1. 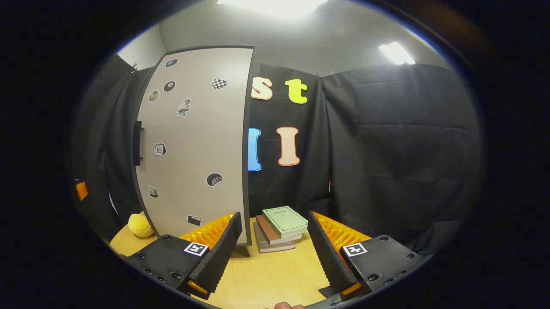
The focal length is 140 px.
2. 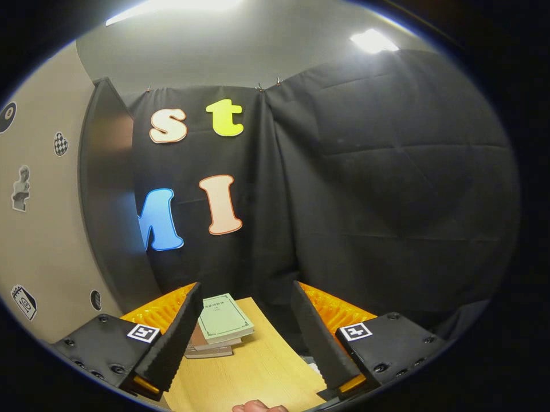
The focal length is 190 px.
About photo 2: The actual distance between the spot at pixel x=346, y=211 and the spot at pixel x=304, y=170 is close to 26 cm.
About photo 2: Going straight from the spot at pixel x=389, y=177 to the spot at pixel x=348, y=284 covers 48 cm.
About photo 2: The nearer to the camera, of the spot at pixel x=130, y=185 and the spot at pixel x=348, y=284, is the spot at pixel x=130, y=185.
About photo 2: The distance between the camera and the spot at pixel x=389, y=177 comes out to 52 cm.
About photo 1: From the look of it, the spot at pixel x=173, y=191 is 32 cm from the camera.
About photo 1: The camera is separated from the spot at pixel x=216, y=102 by 34 cm.
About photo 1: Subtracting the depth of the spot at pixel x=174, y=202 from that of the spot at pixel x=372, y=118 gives 35 cm.
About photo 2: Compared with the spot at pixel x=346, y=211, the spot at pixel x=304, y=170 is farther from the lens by 11 cm.
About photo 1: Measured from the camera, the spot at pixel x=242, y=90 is 36 cm away.
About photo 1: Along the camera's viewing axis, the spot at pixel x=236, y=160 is 38 cm out.
